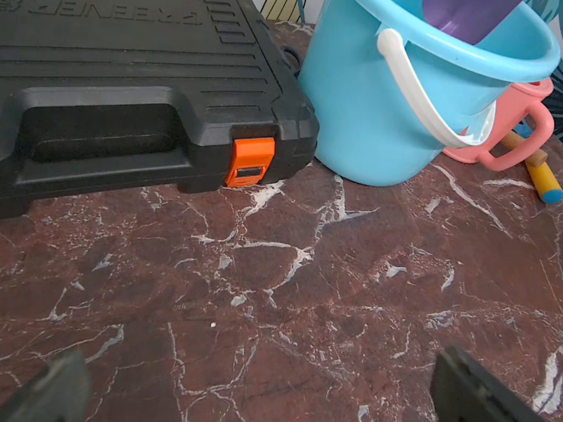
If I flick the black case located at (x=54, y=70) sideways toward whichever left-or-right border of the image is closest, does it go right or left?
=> Left.
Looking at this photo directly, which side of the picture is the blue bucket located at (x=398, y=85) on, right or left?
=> Right.
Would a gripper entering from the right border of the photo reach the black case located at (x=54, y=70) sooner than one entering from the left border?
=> No.
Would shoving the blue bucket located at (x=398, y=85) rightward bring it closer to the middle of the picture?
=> No.
